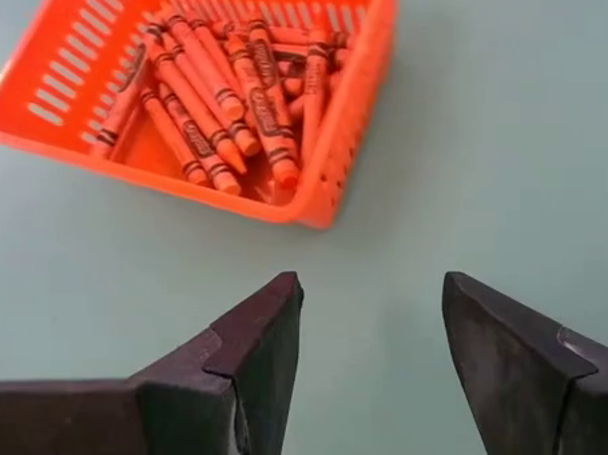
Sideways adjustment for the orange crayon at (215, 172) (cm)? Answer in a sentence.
Seen from the wrist camera, the orange crayon at (215, 172) is offset from the fingertips by 5.7 cm left.
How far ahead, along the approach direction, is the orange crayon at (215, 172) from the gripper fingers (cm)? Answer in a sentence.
Measured along the approach axis, the fingertips are short of the orange crayon at (215, 172) by 7.4 cm.
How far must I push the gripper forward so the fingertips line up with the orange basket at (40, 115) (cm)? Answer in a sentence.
The fingertips would draw even with the orange basket after a forward move of 9.6 cm.
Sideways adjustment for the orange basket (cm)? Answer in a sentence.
The side-to-side move that centers the gripper on the orange basket is 13.8 cm left.
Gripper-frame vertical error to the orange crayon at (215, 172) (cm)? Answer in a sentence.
The gripper's vertical error to the orange crayon at (215, 172), expressed in its own frame, is 1.3 cm up.
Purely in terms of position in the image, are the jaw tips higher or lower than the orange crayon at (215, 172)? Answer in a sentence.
In the image, the jaw tips appear lower than the orange crayon at (215, 172).
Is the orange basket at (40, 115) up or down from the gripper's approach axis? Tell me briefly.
Move up.
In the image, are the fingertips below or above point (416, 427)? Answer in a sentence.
The fingertips appear above point (416, 427) in the image.
